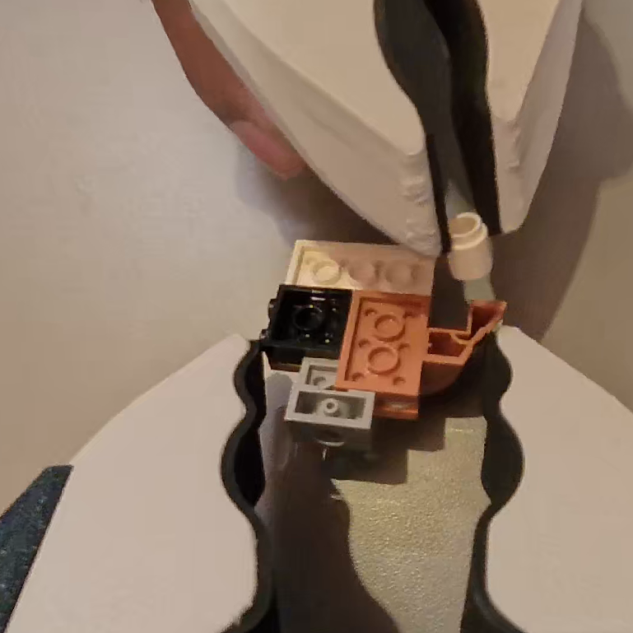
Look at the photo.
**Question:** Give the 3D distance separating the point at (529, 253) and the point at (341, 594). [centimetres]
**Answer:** Approximately 9.0 centimetres.

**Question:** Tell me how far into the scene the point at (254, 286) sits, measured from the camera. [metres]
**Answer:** Estimated at 0.169 metres.

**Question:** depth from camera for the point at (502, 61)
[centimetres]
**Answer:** 10.4 centimetres, roughly.

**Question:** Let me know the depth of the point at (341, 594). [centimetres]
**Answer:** 13.5 centimetres.

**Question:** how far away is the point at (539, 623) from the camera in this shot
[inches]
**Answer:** About 2.6 inches from the camera.

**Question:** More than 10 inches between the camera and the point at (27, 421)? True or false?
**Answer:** false

